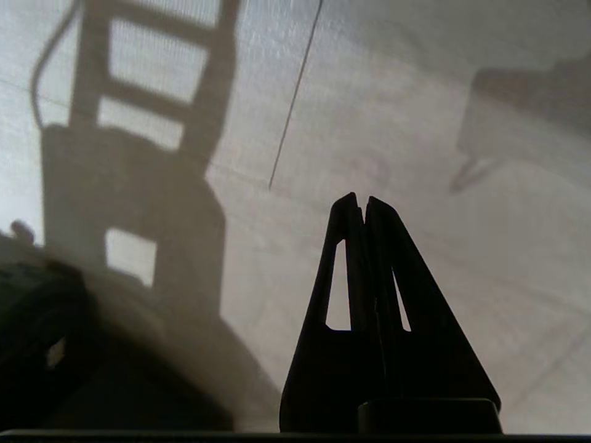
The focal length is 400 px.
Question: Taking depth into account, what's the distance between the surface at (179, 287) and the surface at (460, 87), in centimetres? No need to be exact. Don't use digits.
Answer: Thirty-two centimetres.

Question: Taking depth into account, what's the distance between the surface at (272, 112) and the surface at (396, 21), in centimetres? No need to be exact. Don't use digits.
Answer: Eleven centimetres.

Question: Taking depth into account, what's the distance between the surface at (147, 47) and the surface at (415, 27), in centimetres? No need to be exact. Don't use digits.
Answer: Nineteen centimetres.

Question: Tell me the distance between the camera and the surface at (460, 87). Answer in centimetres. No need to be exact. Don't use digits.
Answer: Twenty-five centimetres.

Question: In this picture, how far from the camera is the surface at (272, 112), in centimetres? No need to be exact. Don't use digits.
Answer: Thirty centimetres.

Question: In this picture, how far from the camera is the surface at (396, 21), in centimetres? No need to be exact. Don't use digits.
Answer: Twenty-four centimetres.

